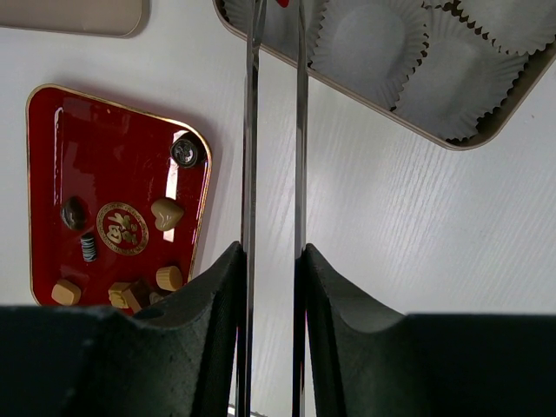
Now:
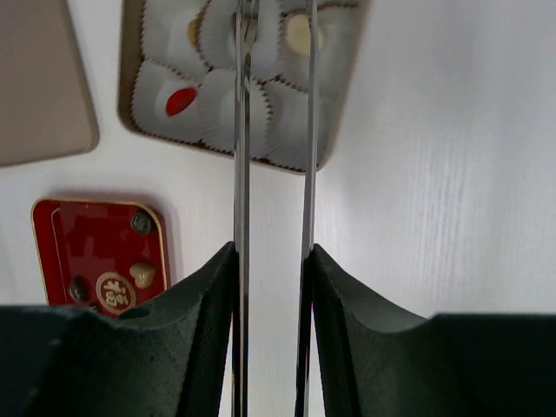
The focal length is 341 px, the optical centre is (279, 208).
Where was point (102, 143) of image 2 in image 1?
[150, 29]
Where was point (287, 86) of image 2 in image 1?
[463, 23]
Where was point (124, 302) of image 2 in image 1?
[132, 241]
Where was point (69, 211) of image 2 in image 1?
[81, 111]
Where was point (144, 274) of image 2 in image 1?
[169, 216]
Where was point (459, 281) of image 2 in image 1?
[545, 306]
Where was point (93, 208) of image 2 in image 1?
[118, 116]
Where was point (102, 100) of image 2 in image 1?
out of view
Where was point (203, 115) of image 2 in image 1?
[326, 31]
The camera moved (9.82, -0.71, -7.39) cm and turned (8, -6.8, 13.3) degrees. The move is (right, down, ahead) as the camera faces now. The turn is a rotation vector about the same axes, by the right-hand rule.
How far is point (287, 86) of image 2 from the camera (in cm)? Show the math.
Same point in image 1: (463, 23)
Lens distortion: small
Corrected for the turn = (463, 23) rotated by (-8, 6.8, -13.3) degrees = (459, 30)
Parallax in x = 459 − 287 = 172 px
Pixels from centre = 459 − 279 = 180 px
Depth = (focal length × move right − pixels from centre × move ahead) ÷ parallax = (341 × 9.82 − 180 × (-7.39)) ÷ 172 = (3348.62 − (-1330.2)) ÷ 172 = 4678.82 ÷ 172 = 27.2 cm
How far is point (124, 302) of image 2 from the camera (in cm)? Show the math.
Same point in image 1: (132, 241)
Lens distortion: small
Corrected for the turn = (132, 241) rotated by (-8, 6.8, -13.3) degrees = (191, 316)
Parallax in x = 191 − 124 = 67 px
Pixels from centre = 191 − 279 = -88 px
Depth = (focal length × move right − pixels from centre × move ahead) ÷ parallax = (341 × 9.82 − (-88) × (-7.39)) ÷ 67 = (3348.62 − 650.32) ÷ 67 = 2698.3 ÷ 67 = 40.3 cm
